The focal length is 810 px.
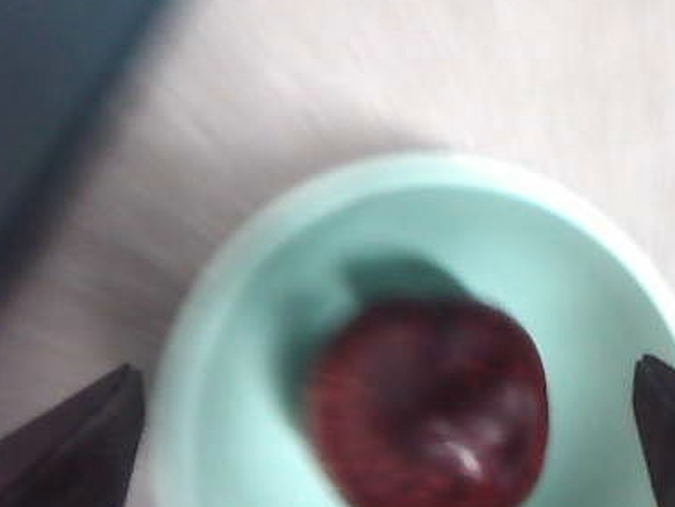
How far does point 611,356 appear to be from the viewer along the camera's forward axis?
8.37 inches

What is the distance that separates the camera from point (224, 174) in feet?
0.816

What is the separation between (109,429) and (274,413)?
122 millimetres

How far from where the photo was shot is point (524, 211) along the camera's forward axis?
0.202 metres

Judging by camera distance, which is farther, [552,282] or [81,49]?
[81,49]

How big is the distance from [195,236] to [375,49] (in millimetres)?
81

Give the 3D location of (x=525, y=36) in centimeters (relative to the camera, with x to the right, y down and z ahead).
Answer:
(6.0, -6.9, 25.2)

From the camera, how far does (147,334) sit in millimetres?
244

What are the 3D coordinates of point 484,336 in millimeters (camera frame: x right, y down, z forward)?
(34, 19, 190)

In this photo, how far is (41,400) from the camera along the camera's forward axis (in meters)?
0.242

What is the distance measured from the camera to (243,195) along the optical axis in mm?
248

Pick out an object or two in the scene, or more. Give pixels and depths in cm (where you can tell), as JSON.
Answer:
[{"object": "bowl", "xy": [227, 315]}, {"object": "plum", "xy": [427, 418], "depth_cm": 18.1}]

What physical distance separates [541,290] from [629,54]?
0.087 metres

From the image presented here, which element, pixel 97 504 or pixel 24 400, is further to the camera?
pixel 24 400

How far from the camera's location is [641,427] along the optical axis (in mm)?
119

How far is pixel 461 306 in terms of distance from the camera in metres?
0.199

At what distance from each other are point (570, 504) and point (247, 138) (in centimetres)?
14.0

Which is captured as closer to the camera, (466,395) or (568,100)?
(466,395)
